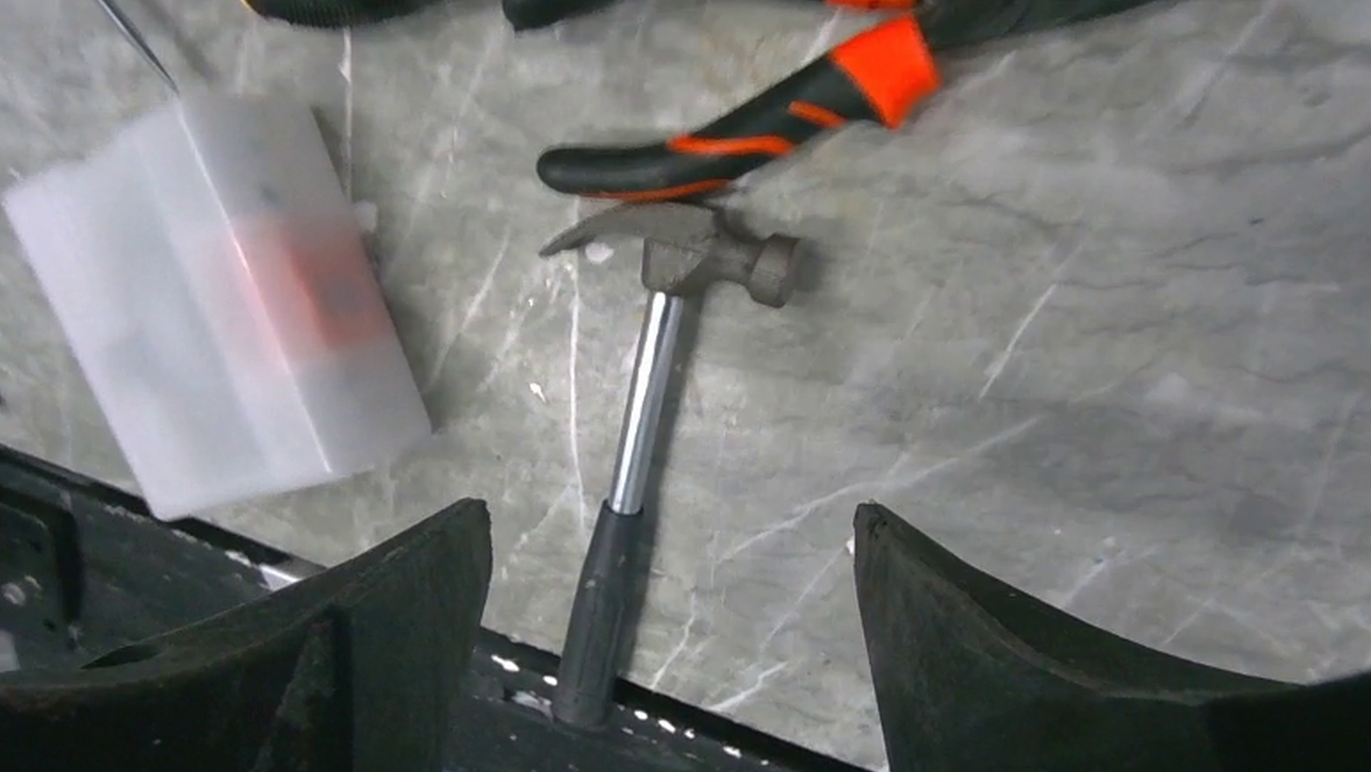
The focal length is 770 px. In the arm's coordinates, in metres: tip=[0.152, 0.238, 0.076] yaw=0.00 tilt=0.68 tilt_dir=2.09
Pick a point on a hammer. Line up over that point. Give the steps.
Hammer: pixel (703, 252)
Where the gripper would land: (768, 422)
Gap right in the picture: about -0.012 m
Gap up in the picture: about 0.045 m
Picture right, in the arm's axes = (cos(yaw), sin(yaw)) = (cos(0.00), sin(0.00)) = (1.000, 0.000)
Picture up, in the arm's axes = (-sin(yaw), cos(yaw)) = (0.000, 1.000)
Move = gap right * picture right + gap up * picture up = -0.012 * (1.000, 0.000) + 0.045 * (0.000, 1.000) = (-0.012, 0.045) m
Goal = tip + move = (0.152, 0.238) + (-0.012, 0.045) = (0.140, 0.283) m
Length of the move = sqrt((-0.012)^2 + 0.045^2) = 0.047 m
Lined up before moving (within 0.02 m)? 0.047 >= 0.02, so no
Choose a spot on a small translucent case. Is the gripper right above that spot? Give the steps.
Small translucent case: pixel (190, 236)
Where the gripper would land: (768, 422)
Gap right in the picture: about -0.145 m
Gap up in the picture: about 0.048 m
Picture right, in the arm's axes = (cos(yaw), sin(yaw)) = (cos(0.00), sin(0.00)) = (1.000, 0.000)
Picture up, in the arm's axes = (-sin(yaw), cos(yaw)) = (0.000, 1.000)
Move = gap right * picture right + gap up * picture up = -0.145 * (1.000, 0.000) + 0.048 * (0.000, 1.000) = (-0.145, 0.048) m
Goal = tip + move = (0.152, 0.238) + (-0.145, 0.048) = (0.007, 0.286) m
Length of the move = sqrt((-0.145)^2 + 0.048^2) = 0.153 m
Lined up (within 0.02 m)? 0.153 >= 0.02, so no
